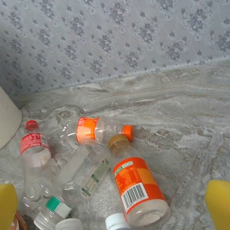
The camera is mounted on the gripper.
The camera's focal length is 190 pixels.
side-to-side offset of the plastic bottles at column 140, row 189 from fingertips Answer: right by 0.041m
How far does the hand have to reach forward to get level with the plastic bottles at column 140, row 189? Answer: 0.117m
